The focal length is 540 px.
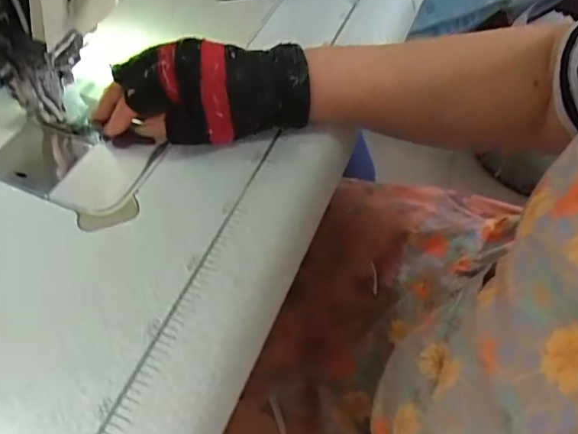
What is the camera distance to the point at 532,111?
39.8cm

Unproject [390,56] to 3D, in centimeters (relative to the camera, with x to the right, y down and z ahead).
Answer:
(7.6, -12.0, 40.4)

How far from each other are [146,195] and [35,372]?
13.3 centimetres

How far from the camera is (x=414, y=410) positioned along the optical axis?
1.252 feet

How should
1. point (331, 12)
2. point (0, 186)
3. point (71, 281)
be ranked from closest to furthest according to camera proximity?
point (71, 281)
point (0, 186)
point (331, 12)

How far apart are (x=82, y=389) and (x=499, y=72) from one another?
1.149 ft

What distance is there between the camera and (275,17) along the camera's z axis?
50.9cm

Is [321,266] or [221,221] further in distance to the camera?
[321,266]

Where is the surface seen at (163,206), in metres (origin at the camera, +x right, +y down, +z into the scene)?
(-0.087, -0.007, 0.370)

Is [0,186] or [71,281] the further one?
[0,186]

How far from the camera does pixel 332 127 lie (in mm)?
408

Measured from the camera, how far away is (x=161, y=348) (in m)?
0.313

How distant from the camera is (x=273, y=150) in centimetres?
40.7

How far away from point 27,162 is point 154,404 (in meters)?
0.230

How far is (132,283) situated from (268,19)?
0.972 ft

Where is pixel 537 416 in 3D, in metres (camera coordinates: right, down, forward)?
(0.103, 0.082, 0.233)

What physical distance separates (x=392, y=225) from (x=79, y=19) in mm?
354

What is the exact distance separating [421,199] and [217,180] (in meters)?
0.275

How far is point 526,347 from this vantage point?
25.8 centimetres

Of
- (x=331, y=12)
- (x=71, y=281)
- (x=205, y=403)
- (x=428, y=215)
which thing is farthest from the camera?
(x=428, y=215)

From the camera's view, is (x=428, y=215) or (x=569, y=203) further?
(x=428, y=215)

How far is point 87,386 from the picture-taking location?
29.8 centimetres

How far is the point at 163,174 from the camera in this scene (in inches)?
15.19
